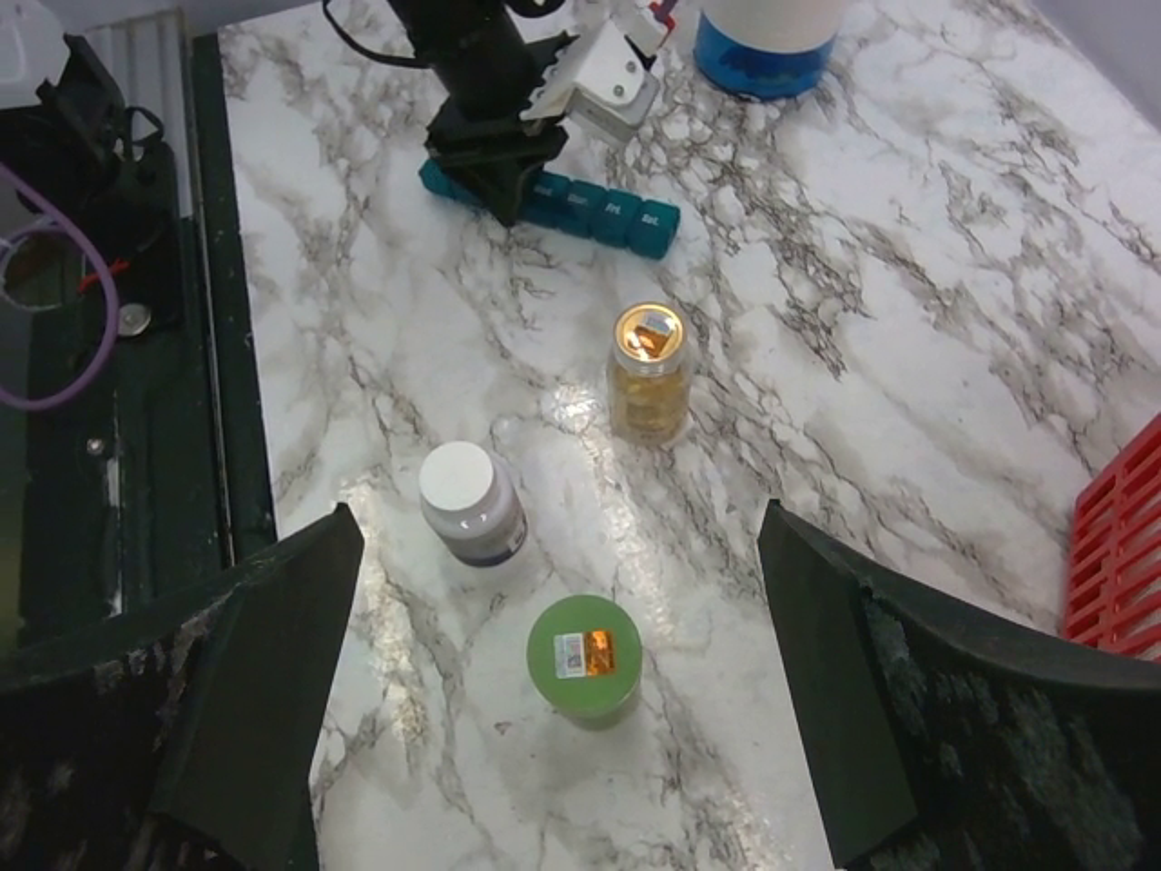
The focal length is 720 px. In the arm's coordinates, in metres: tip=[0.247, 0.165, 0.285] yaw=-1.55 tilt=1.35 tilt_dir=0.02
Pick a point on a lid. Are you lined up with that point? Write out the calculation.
Lid: at (458, 472)
Going straight down, the gripper lands at: (587, 669)
Error right in the picture ≈ -0.064 m
Error up in the picture ≈ 0.101 m
Picture right, in the arm's axes = (cos(yaw), sin(yaw)) = (cos(-1.55), sin(-1.55)) = (0.021, -1.000)
Picture up, in the arm's axes = (-sin(yaw), cos(yaw)) = (1.000, 0.021)
Move = error right × picture right + error up × picture up = -0.064 × (0.021, -1.000) + 0.101 × (1.000, 0.021) = (0.100, 0.066) m
New position = tip + move = (0.247, 0.165) + (0.100, 0.066) = (0.347, 0.231) m
Length of the move = √(0.100² + 0.066²) = 0.120 m
Lined up (within 0.02 m)? 0.120 ≥ 0.02, so no
